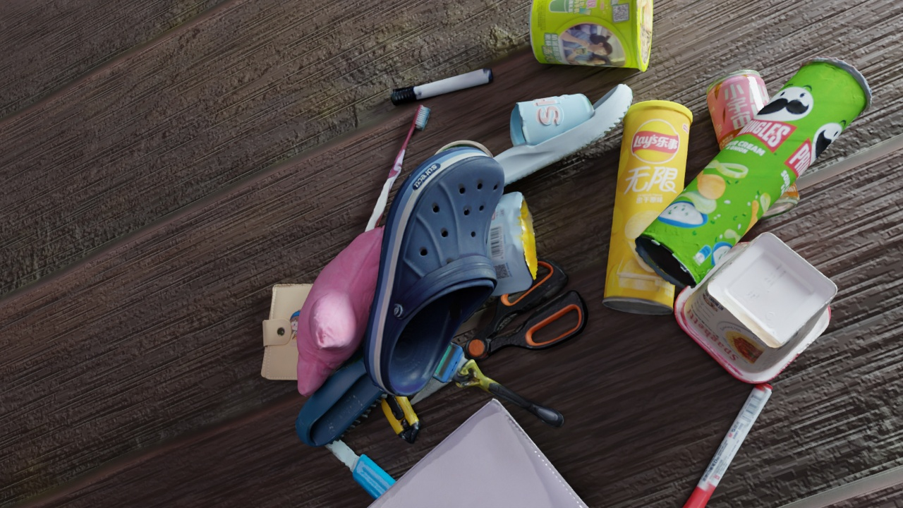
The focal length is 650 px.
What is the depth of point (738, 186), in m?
0.557
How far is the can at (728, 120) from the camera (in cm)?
66.5
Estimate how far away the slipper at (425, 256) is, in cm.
61.1
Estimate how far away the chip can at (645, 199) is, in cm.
67.0
